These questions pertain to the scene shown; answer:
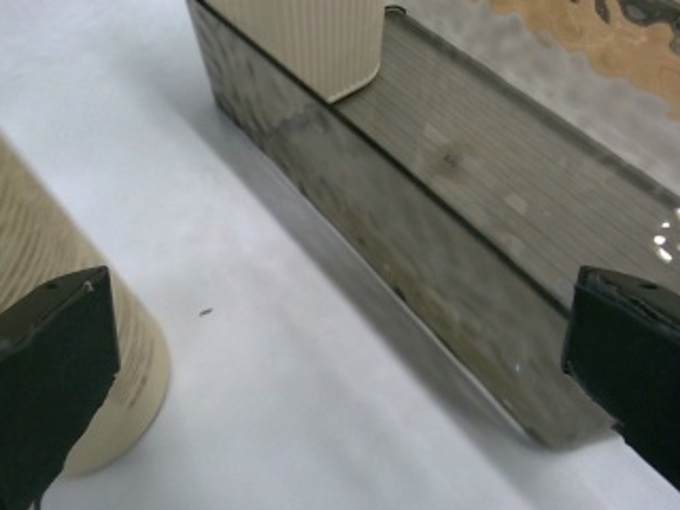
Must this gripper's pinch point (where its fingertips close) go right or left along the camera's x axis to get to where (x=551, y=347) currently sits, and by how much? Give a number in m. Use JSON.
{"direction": "right", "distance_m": 0.062}

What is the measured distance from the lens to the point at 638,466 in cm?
18.3

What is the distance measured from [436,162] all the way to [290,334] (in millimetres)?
124

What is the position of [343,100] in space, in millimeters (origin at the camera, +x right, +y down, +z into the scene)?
(1, -92, 278)

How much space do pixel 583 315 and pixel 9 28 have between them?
0.410 m

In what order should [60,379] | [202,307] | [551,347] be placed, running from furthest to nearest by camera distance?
1. [202,307]
2. [551,347]
3. [60,379]

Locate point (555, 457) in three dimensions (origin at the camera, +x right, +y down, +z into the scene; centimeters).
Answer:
(8.1, 7.7, 18.3)

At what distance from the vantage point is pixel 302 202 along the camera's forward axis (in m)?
0.242

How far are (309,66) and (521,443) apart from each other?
0.652 ft

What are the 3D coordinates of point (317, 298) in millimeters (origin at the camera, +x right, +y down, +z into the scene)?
(-11, 20, 214)

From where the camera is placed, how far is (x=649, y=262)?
227 millimetres

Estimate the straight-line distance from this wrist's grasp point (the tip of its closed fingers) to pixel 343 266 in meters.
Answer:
0.110

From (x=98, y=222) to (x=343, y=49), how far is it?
0.159 metres

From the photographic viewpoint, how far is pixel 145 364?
166 mm

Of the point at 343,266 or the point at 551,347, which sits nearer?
the point at 551,347

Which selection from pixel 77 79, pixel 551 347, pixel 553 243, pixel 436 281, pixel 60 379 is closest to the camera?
pixel 60 379

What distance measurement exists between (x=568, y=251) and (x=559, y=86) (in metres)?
0.100

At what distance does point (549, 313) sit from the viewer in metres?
0.131

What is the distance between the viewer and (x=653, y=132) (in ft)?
0.786

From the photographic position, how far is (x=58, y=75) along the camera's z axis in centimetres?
29.2

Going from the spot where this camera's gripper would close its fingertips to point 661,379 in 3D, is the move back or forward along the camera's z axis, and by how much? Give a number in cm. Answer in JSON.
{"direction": "back", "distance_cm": 4.0}

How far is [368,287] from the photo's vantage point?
0.217 meters

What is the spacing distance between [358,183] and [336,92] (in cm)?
10.7

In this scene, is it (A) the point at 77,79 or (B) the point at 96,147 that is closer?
(B) the point at 96,147

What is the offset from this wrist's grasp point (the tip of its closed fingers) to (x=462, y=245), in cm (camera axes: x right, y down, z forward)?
(3.9, -0.9, 3.4)

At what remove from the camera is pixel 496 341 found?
16.4 centimetres

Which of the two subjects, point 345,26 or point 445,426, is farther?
point 345,26
